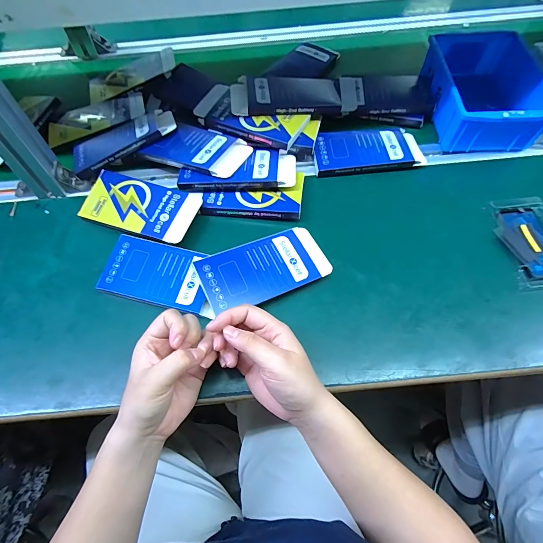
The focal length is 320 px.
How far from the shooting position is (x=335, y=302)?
1.264 feet

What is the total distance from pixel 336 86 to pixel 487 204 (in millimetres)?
282

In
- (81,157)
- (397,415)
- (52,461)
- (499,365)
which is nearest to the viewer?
(499,365)

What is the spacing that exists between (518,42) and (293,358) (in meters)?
0.61

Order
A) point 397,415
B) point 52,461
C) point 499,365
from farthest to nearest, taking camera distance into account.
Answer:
point 397,415 > point 52,461 > point 499,365

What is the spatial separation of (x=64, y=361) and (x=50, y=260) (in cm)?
14.0

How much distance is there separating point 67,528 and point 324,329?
1.063ft

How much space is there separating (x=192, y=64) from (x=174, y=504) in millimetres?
699

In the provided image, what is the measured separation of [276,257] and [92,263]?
0.741 ft

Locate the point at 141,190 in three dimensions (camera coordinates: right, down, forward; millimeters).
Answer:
(-176, -107, 435)

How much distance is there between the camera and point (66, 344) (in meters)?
0.36

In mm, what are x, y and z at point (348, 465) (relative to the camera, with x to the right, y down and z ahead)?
(73, 184, 295)

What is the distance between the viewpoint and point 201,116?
1.587ft

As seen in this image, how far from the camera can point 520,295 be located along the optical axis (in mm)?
396

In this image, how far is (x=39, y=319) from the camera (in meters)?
0.37

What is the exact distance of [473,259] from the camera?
0.41 m

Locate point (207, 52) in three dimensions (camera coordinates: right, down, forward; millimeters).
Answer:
(-113, -373, 585)

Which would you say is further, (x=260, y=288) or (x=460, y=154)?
(x=460, y=154)

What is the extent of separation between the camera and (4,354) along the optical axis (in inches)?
13.51

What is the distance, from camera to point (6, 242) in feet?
1.37

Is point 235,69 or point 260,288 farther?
point 235,69

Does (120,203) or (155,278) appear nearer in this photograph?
(155,278)

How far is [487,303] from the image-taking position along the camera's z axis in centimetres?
39.6
